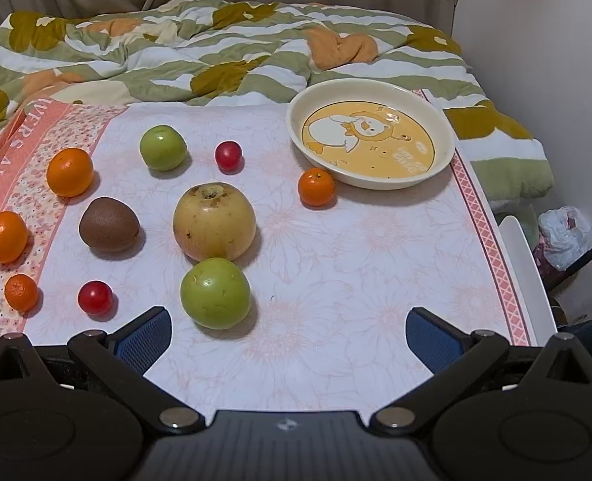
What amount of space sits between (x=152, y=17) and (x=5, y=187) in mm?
1000

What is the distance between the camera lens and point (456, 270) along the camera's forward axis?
1.085 feet

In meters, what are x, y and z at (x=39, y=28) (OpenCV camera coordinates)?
(-0.839, -0.686, 0.840)

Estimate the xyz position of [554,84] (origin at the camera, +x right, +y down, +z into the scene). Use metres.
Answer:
(0.682, -0.397, 0.726)

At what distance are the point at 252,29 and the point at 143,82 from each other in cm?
43.2

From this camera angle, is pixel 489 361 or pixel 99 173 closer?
pixel 489 361

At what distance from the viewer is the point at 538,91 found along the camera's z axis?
798mm

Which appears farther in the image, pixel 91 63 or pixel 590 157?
pixel 91 63

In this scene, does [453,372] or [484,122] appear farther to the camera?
[484,122]

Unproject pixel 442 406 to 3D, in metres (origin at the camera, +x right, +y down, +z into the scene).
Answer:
(0.028, 0.032, 0.061)

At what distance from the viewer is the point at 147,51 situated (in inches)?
34.92

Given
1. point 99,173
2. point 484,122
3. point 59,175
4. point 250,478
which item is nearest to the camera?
point 250,478

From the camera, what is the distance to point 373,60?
93.0cm

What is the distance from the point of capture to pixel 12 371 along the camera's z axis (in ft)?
0.226

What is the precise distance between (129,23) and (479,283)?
1245 millimetres

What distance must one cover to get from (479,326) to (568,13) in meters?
0.862

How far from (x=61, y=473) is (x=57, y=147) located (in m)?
0.517

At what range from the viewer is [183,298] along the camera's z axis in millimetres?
270

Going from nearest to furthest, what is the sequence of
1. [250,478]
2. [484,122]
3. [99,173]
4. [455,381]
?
1. [250,478]
2. [455,381]
3. [99,173]
4. [484,122]

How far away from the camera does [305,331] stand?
0.295 m

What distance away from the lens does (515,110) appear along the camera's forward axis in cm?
92.9

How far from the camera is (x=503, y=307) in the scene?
29.9cm
